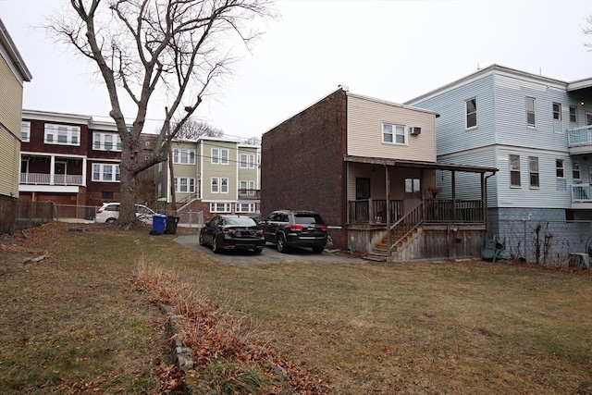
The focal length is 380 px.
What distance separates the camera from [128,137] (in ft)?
74.8

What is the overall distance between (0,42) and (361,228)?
17171 mm

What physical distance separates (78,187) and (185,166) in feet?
35.5

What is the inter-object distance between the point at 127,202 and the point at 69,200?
21.2 m

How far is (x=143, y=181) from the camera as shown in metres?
52.6

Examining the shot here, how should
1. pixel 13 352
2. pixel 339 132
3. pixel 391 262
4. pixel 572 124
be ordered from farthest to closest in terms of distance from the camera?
pixel 572 124 > pixel 339 132 > pixel 391 262 > pixel 13 352

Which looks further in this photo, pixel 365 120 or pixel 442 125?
pixel 442 125

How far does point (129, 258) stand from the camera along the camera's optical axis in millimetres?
11719

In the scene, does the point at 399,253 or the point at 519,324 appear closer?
the point at 519,324

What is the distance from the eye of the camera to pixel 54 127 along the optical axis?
38.4 m

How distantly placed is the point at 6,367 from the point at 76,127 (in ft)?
137

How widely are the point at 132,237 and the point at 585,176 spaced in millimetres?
25163

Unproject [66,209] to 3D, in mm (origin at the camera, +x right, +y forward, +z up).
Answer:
(-20411, 33750, -1068)

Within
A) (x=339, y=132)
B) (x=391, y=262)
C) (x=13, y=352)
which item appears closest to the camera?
(x=13, y=352)

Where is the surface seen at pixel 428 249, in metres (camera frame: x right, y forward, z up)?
(5.54, 15.86, -2.16)

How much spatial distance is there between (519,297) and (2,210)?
59.9ft

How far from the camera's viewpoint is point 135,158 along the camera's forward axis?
2339cm

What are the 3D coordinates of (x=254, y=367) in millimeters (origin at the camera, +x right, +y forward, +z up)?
(-395, 3650, -1635)

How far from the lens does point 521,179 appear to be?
1970 cm

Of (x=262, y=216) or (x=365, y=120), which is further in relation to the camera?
(x=262, y=216)

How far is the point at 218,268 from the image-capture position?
36.3 feet

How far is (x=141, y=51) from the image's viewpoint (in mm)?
22906

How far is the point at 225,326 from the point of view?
15.5ft
